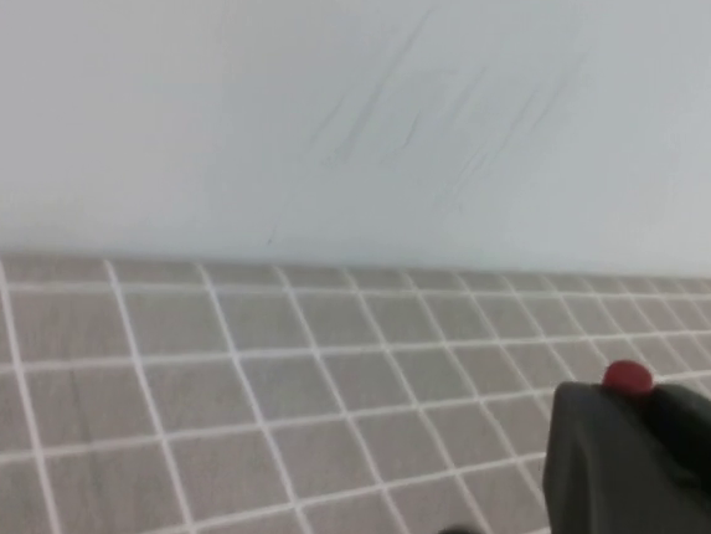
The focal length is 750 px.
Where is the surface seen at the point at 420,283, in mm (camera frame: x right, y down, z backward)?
(42, 11, -486)

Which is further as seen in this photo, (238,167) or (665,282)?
(665,282)

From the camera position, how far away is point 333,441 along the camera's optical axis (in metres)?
0.352

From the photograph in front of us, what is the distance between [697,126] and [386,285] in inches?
9.61

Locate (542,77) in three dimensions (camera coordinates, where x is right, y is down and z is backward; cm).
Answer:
(10.2, -10.3, -41.6)

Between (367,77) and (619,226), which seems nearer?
(367,77)

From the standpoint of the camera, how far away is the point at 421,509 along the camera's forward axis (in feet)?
1.142

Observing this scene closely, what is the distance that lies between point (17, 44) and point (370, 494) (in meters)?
0.235

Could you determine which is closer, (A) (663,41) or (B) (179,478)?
(B) (179,478)

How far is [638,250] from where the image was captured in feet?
2.027

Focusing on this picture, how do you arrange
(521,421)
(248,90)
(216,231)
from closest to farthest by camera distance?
1. (248,90)
2. (216,231)
3. (521,421)

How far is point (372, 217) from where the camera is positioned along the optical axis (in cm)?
43.9

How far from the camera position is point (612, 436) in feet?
0.312

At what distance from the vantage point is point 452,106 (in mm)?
401

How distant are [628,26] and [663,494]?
1.269 feet

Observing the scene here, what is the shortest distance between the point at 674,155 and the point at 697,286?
0.212m

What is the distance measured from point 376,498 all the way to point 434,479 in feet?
0.127

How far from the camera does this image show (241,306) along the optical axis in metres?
0.391

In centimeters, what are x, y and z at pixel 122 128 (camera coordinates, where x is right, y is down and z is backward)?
(-10.0, -5.9, -32.1)

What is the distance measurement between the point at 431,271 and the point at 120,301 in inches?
8.68

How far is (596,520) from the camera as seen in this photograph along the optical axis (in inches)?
2.95

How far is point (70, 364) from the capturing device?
31.5cm

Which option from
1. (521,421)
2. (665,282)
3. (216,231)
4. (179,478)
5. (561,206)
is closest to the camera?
(179,478)
